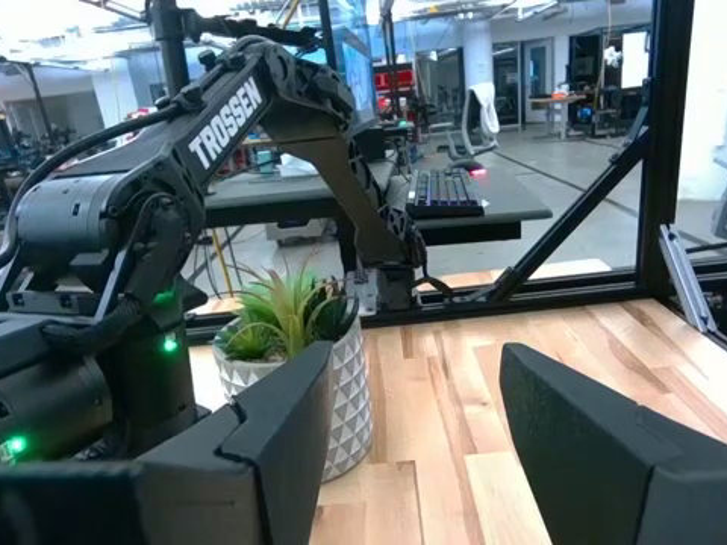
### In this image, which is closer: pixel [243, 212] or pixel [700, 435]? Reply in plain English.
Of pixel [243, 212] and pixel [700, 435], nearest the camera position is pixel [700, 435].

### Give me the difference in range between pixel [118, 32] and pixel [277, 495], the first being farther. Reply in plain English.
Compared with pixel [277, 495], pixel [118, 32] is farther from the lens by 4.205 m.

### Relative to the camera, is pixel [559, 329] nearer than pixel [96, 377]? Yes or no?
No

